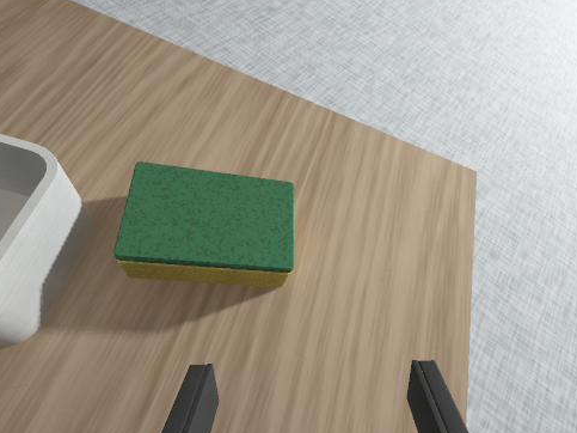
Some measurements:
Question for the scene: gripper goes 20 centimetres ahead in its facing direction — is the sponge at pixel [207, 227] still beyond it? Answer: no
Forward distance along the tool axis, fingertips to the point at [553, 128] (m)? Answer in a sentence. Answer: The approach depth from the fingertips to the point at [553, 128] is about 0.32 metres.
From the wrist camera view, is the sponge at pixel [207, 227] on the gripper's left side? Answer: yes
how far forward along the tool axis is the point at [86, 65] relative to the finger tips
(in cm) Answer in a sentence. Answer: Along where the gripper points, the separation between its tips and the point at [86, 65] is 21 centimetres.
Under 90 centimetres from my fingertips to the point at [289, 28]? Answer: yes
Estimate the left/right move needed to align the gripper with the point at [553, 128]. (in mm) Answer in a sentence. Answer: In the left-right direction, the point at [553, 128] is displaced from the claw by 281 millimetres to the right.
